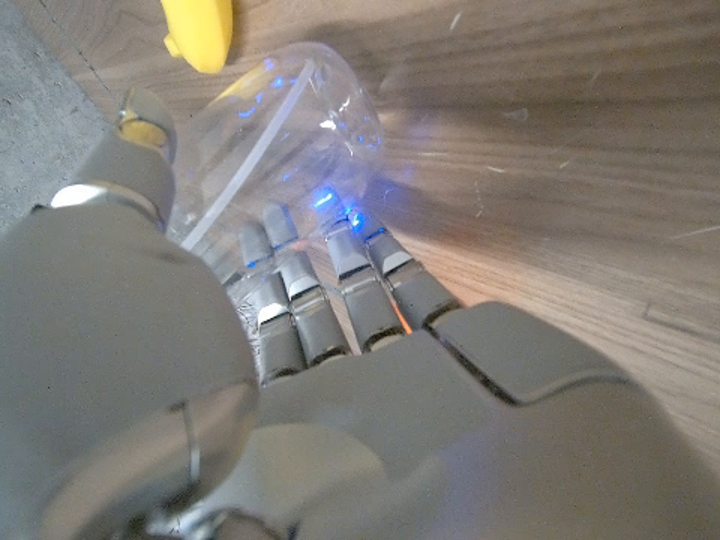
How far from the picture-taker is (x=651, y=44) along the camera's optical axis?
0.092m

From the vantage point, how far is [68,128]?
637 mm

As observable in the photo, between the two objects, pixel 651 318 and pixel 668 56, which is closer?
pixel 668 56

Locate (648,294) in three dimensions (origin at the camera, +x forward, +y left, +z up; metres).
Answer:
(0.138, -0.106, -0.009)

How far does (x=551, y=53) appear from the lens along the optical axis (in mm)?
105

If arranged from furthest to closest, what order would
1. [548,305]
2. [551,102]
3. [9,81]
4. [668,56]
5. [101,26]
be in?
[9,81] → [101,26] → [548,305] → [551,102] → [668,56]

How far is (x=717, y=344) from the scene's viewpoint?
0.135m

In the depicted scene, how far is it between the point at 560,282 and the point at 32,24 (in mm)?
835

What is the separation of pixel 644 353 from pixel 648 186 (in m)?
0.080

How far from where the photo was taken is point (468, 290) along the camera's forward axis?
212 millimetres

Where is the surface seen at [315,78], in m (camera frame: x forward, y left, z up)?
(0.124, 0.017, 0.065)

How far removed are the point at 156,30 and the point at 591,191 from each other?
307 millimetres

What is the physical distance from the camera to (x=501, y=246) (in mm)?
170

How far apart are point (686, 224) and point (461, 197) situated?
0.075m

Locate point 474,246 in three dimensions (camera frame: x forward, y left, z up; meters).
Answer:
(0.183, -0.058, 0.011)

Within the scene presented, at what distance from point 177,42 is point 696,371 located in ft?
0.921

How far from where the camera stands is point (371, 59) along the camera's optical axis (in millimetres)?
144

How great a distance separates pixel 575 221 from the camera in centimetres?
13.7

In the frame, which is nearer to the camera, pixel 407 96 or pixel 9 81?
pixel 407 96

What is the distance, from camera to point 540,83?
0.366 feet

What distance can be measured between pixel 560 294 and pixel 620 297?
0.90 inches

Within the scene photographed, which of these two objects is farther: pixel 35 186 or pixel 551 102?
pixel 35 186

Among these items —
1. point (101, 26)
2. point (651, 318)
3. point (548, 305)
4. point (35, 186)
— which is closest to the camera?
point (651, 318)
